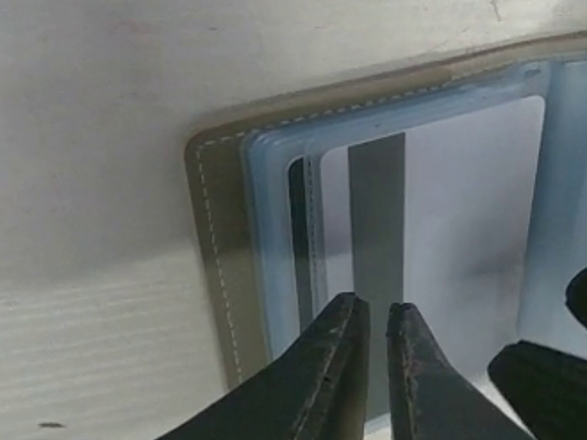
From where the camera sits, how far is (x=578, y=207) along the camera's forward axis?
0.181 metres

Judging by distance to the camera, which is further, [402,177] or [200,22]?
[402,177]

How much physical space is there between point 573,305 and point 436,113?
62 millimetres

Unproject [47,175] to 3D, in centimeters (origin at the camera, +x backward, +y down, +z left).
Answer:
(-14.9, -0.8, 4.4)

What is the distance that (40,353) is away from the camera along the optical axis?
6.69 inches

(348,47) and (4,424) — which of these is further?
(4,424)

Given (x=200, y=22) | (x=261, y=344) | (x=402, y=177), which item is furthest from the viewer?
(x=261, y=344)

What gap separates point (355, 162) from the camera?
6.20 inches

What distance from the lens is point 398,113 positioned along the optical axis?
6.17 inches

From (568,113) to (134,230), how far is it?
0.098 metres

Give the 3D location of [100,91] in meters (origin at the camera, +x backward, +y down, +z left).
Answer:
(-0.144, -0.023, 0.033)

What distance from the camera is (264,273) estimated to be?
17.1cm

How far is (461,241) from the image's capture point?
7.07 inches

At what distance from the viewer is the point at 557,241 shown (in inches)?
7.37

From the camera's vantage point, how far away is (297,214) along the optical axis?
161 mm

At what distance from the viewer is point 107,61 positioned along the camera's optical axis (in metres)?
0.141

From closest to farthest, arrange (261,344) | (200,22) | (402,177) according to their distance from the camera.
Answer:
(200,22) < (402,177) < (261,344)

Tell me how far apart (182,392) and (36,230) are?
58mm

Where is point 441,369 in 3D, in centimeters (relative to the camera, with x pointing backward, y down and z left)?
(-10.2, 2.0, -2.0)

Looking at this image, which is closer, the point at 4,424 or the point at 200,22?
the point at 200,22

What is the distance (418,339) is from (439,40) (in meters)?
0.074

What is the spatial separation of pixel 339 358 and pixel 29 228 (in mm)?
72

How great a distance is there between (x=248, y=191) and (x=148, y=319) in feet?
0.126
